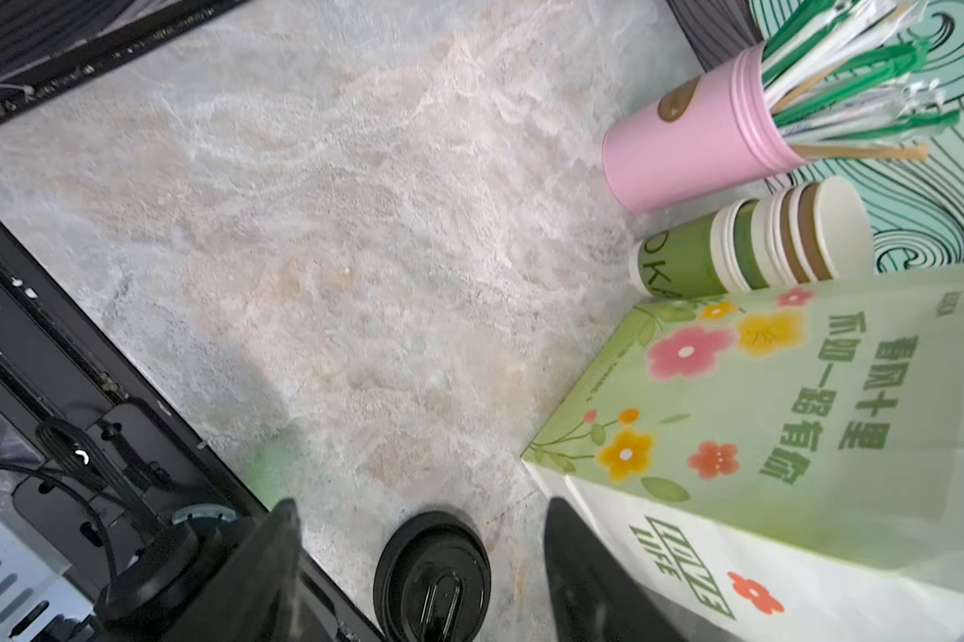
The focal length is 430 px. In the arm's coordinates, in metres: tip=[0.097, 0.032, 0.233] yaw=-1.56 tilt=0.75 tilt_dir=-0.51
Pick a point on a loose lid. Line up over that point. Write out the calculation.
Loose lid: pixel (432, 579)
Going straight down, the gripper lands at: (282, 396)
Gap right in the picture ~ 0.104 m
Gap up in the picture ~ -0.120 m
Picture right, in the arm's axes = (cos(yaw), sin(yaw)) = (cos(-1.56), sin(-1.56)) = (0.011, -1.000)
Picture up, in the arm's axes = (-sin(yaw), cos(yaw)) = (1.000, 0.011)
Move = gap right * picture right + gap up * picture up = 0.104 * (0.011, -1.000) + (-0.120) * (1.000, 0.011) = (-0.119, -0.105) m
New position = tip + move = (0.097, 0.032) + (-0.119, -0.105) = (-0.022, -0.073) m
Distance to move = sqrt((-0.119)**2 + (-0.105)**2) = 0.159 m
Lined up before the move (within 0.02 m)? 0.159 >= 0.02, so no
